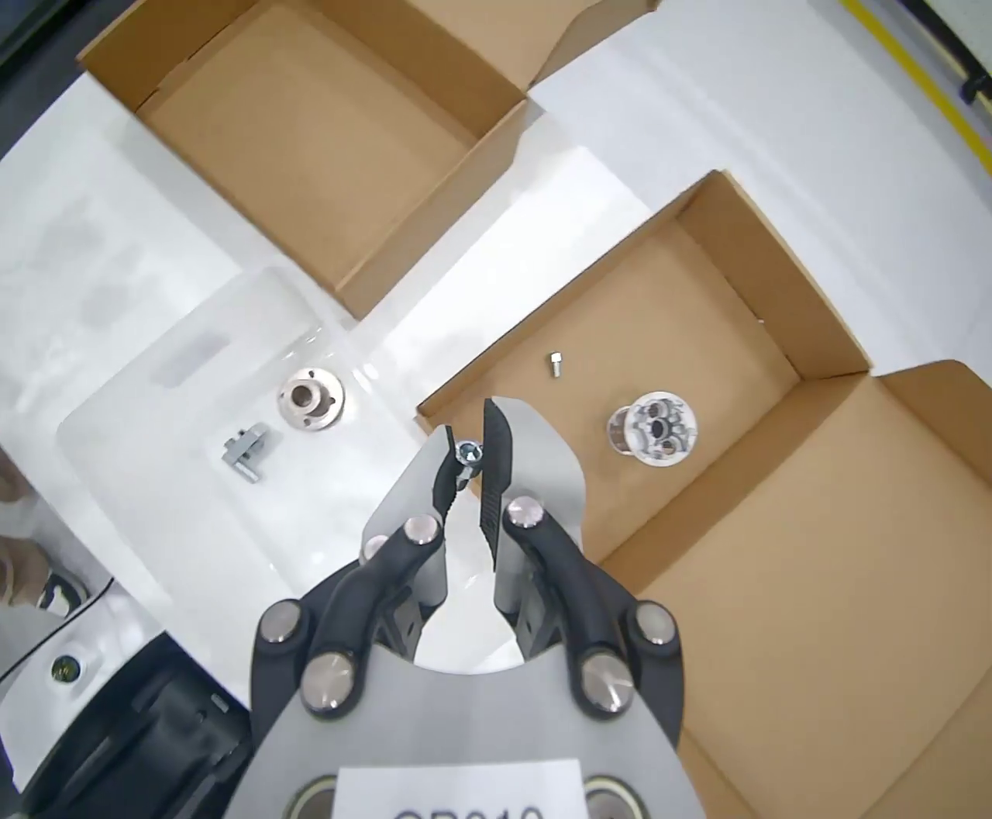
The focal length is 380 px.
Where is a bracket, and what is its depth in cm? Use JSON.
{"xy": [248, 452], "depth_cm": 32.6}
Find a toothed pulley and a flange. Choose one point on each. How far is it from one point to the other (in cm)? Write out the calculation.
Toothed pulley: at (653, 427), depth ≈ 29.0 cm
Flange: at (309, 399), depth ≈ 32.6 cm
Offset across the image ≈ 28.6 cm
Depth offset = 32.6 - 29.0 = 3.6 cm
Straight-line distance = √(offset across the image² + depth offset²) = √(28.6² + 3.6²) = 28.8 cm
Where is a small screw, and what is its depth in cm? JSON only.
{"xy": [469, 452], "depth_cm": 12.0}
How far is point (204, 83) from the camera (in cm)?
32.8
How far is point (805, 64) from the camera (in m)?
0.970
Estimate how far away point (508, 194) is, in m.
0.342
